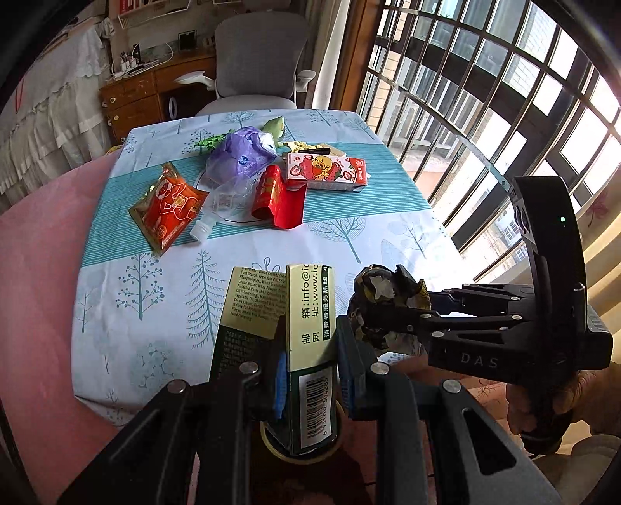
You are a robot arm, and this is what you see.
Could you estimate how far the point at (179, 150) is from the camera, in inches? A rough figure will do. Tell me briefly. The point at (179, 150) appears at a camera distance of 17 in.
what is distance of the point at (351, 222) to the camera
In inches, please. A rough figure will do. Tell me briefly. Along the camera's viewing axis, the point at (351, 222) is 15 in out.
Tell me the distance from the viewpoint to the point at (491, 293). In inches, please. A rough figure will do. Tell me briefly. The point at (491, 293) is at a depth of 6 in.
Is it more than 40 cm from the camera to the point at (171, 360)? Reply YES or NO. NO.
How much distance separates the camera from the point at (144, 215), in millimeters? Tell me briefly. Looking through the camera, the point at (144, 215) is about 318 mm away.
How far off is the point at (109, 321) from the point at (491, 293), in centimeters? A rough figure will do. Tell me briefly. Measured in 3D, the distance from the point at (491, 293) to the point at (109, 321) is 43 cm.
